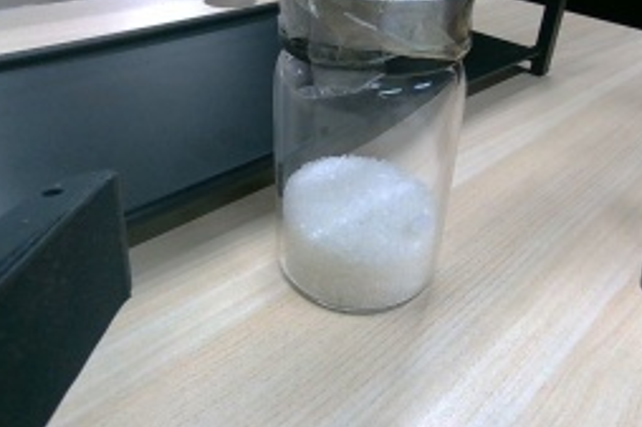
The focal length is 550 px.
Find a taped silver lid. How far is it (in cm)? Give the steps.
Position in the image: (372, 6)
Edges: (281, 5), (471, 5)
Size in pixels = 471 - 281 = 190 px
Real size ≈ 5.1 cm
Depth = focal length * real size / size in pixels = 550 * 5.1 / 190 = 14.8 cm
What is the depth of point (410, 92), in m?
0.149
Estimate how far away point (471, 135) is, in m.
0.300
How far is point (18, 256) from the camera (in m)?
0.066
